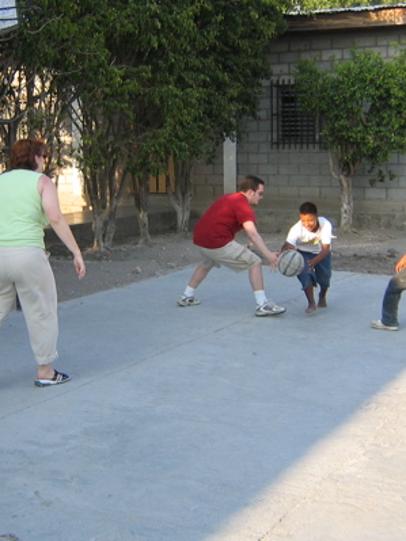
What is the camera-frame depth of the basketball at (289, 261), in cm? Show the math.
Edges: (290, 249), (290, 277)
Actual size parallel to the image plane ≈ 25.9 cm
Size in the image = 277 − 249 = 28 px
Focal length ≈ 860 px
Depth = focal length × actual size / size in the image = 860 × 25.9 / 28 = 795.5 cm
